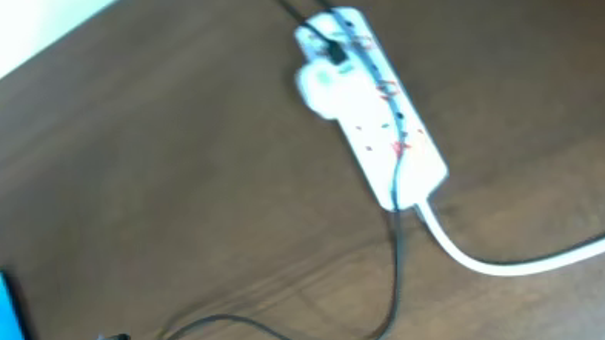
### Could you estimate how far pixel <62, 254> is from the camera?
0.577 metres.

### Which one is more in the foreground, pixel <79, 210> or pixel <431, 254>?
Pixel <431, 254>.

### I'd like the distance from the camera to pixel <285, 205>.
0.499 metres.

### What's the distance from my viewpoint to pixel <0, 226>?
0.617 metres.

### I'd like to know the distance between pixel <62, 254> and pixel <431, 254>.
0.406 metres.

